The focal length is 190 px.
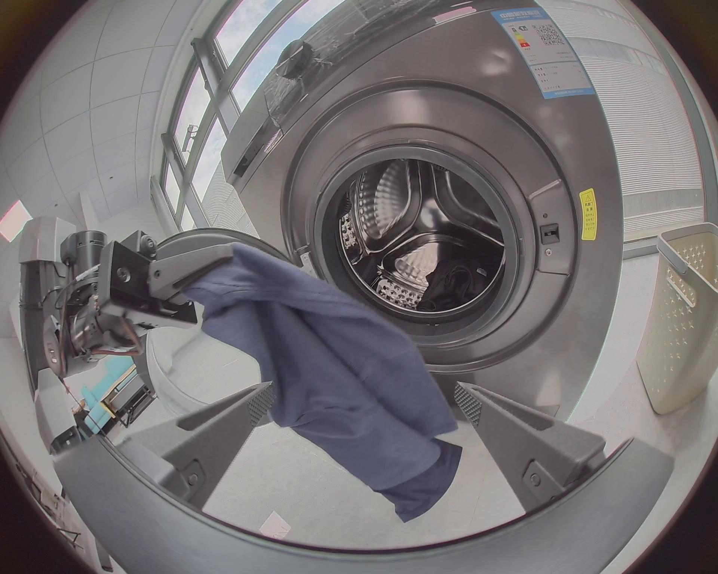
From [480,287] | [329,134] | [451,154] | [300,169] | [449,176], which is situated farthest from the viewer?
[449,176]

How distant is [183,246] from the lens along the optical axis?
0.867ft

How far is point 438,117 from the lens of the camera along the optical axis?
0.154 m

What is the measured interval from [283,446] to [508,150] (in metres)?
0.919

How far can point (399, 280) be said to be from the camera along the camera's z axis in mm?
615

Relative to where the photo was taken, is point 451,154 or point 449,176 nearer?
point 451,154

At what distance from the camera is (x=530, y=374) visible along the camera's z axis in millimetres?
243

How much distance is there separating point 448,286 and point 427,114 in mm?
293

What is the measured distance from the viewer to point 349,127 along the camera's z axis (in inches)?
7.94

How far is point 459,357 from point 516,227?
233 mm

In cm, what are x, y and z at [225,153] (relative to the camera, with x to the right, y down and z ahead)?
(-28.7, -28.6, 31.4)

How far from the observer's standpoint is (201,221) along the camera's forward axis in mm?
1970

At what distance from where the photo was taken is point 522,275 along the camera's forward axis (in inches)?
7.55

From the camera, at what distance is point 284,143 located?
245 millimetres

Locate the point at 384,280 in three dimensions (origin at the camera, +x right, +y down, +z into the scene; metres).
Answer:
(0.082, -0.019, 0.630)

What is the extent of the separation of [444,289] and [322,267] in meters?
0.242

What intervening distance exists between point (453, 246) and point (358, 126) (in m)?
0.389

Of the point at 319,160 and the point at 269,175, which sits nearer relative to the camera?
the point at 319,160

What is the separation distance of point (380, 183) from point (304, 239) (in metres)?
0.301

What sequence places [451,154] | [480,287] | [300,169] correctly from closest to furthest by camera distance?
[451,154], [300,169], [480,287]

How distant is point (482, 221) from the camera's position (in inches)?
16.39

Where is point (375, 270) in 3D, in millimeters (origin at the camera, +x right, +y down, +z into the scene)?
(51, -50, 625)
